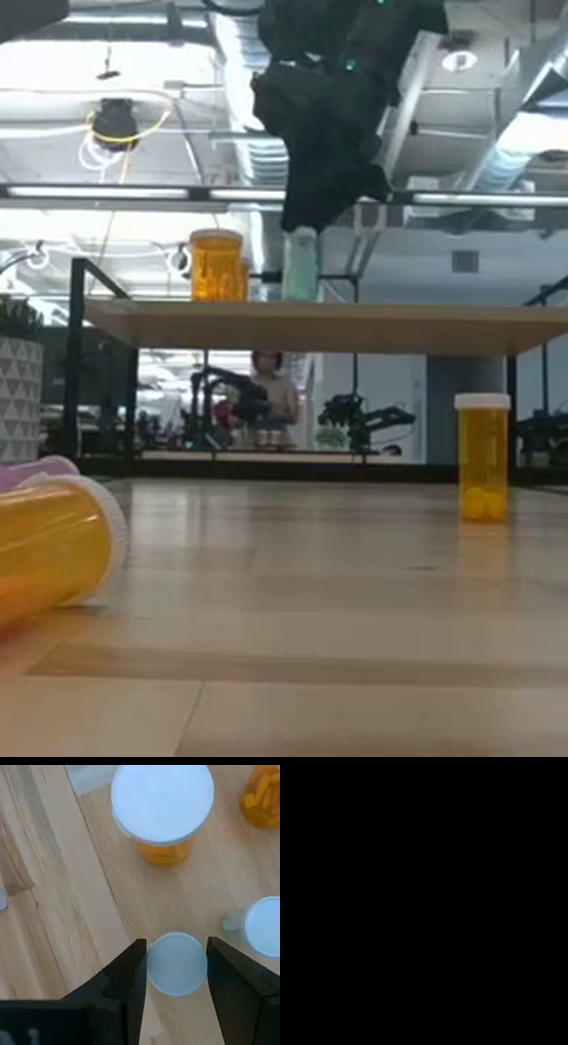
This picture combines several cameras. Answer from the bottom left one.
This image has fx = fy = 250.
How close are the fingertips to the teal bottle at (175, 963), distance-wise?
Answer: 0.006 meters
